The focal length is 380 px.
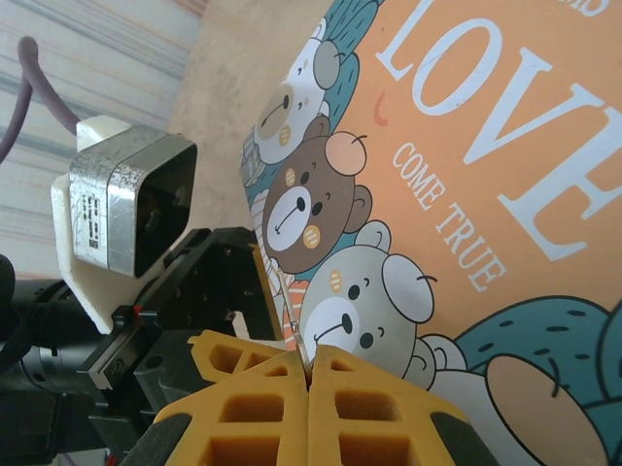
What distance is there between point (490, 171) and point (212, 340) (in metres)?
0.102

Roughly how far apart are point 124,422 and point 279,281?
0.241ft

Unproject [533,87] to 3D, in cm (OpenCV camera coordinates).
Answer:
(4.6, -3.0, 7.9)

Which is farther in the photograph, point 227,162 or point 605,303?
point 227,162

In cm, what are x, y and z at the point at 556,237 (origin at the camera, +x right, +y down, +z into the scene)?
(4.5, 0.1, 6.9)

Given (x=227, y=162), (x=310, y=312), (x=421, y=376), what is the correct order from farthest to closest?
1. (x=227, y=162)
2. (x=310, y=312)
3. (x=421, y=376)

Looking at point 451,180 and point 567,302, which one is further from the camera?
point 451,180

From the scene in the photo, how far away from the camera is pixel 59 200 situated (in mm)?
115

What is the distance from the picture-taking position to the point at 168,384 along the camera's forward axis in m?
0.116

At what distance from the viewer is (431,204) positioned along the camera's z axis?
9.1cm

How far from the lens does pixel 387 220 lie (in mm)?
100

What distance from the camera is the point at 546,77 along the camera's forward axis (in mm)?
77

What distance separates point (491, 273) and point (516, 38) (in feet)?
0.175

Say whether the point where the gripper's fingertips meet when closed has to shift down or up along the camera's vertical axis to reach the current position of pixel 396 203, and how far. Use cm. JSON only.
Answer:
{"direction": "up", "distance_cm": 4.3}

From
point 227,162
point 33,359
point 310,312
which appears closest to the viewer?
point 310,312

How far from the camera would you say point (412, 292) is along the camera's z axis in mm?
90

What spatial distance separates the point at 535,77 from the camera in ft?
0.259

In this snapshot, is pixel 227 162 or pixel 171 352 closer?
pixel 171 352

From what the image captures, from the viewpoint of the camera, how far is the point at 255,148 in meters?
0.168

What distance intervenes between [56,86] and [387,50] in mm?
616

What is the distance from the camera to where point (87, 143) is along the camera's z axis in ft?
0.404

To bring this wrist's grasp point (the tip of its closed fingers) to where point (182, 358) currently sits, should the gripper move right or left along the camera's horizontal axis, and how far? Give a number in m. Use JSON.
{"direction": "left", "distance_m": 0.044}

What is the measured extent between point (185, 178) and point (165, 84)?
0.571 metres

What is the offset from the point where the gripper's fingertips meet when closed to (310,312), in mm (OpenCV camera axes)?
(-2, -11, 23)

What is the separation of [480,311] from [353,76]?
3.30 inches

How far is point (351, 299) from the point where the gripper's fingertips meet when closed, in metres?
0.022

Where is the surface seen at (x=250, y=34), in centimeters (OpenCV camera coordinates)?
(-6.6, -20.9, 40.0)
